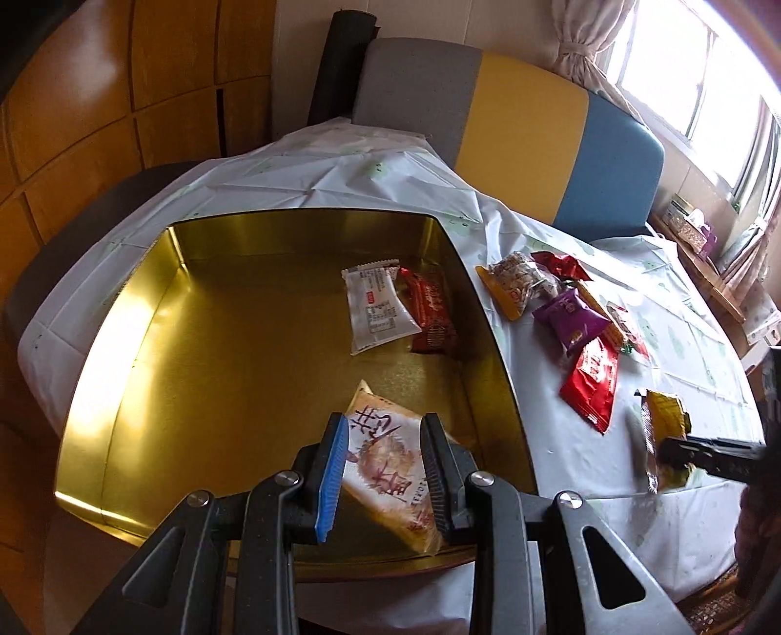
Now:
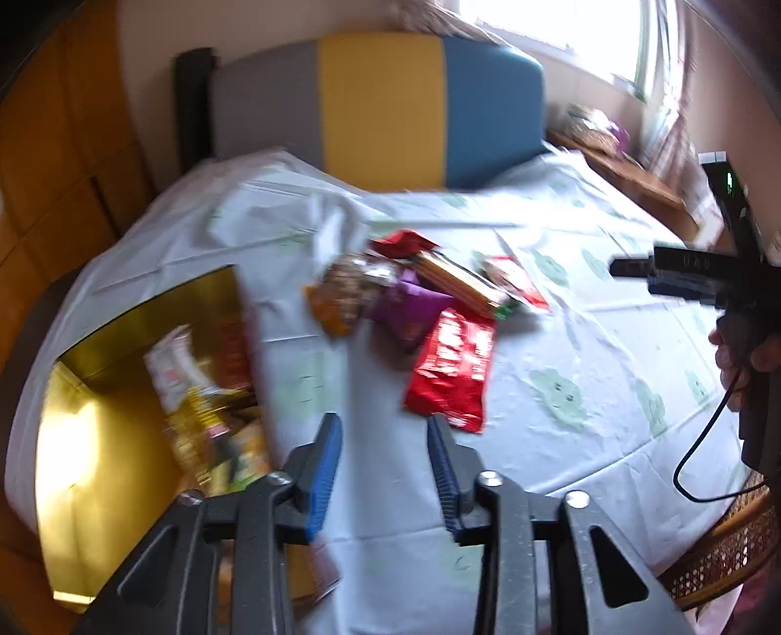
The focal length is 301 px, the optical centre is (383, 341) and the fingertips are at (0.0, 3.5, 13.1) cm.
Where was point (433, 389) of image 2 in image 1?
[584, 387]
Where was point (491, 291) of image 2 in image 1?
[622, 331]
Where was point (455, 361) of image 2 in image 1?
[598, 372]
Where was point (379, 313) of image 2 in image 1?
[544, 313]
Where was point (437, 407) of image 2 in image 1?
[583, 402]
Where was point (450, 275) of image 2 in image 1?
[598, 306]
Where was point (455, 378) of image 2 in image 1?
[599, 385]
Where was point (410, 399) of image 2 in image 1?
[566, 390]
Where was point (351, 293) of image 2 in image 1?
[529, 288]
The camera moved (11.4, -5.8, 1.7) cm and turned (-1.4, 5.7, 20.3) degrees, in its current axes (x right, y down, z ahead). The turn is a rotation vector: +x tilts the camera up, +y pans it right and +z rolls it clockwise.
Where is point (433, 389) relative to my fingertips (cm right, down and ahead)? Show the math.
Same point in image 1: (584, 387)
Lens distortion: too large to triangulate
Depth by eye ≈ 20.9 cm
Right of the camera = (x - centre x) * depth / focal length = (433 - 383) * 20.9 / 301 = 3.5 cm
Down from the camera = (y - centre y) * depth / focal length = (389 - 341) * 20.9 / 301 = 3.3 cm
Offset = (right, down, depth) - fingertips = (3.5, 3.3, 20.9) - (0.0, 3.5, 13.1) = (3.5, -0.2, 7.8) cm
Between the fingers? no
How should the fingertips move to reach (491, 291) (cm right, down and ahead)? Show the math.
Same point in image 1: (622, 331)
Lens distortion: too large to triangulate
Depth by eye ≈ 25.4 cm
Right of the camera ≈ 9.6 cm
Down from the camera ≈ -4.4 cm
Offset = (right, down, depth) - fingertips = (9.6, -4.4, 25.4) - (0.0, 3.5, 13.1) = (9.6, -7.9, 12.3) cm
Between the fingers? no
